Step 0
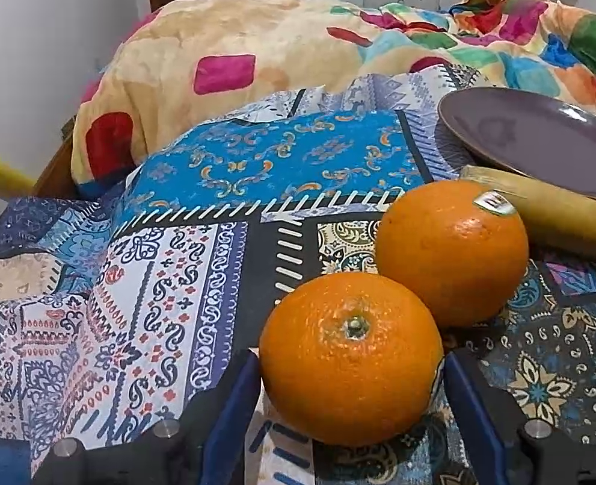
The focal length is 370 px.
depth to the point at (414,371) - 9.7 cm
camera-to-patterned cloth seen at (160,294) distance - 18.2 cm
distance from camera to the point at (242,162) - 26.5 cm
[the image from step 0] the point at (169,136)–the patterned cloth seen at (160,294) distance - 40.3 cm
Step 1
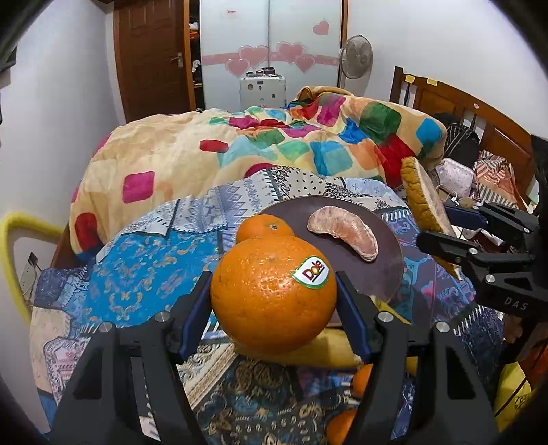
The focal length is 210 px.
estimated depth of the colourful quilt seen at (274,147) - 56.3 cm
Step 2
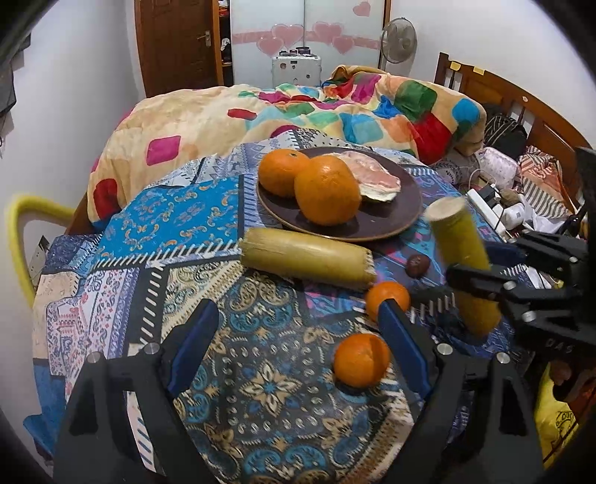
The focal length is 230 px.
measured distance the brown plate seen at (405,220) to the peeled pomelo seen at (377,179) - 5.9 cm
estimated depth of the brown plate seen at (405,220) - 21.8 cm
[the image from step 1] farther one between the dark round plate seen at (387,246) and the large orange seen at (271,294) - The dark round plate
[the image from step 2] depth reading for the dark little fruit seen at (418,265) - 18.6 cm
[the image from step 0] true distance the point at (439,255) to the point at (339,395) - 6.3 cm
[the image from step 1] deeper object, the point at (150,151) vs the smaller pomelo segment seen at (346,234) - The point at (150,151)
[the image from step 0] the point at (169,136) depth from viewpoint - 51.8 cm
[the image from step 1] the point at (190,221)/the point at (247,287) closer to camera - The point at (247,287)
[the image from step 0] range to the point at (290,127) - 28.8 cm
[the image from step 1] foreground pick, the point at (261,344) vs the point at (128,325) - The point at (261,344)
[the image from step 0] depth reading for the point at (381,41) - 50.3 cm
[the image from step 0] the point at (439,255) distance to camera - 12.6 cm
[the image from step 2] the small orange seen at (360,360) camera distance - 11.8 cm
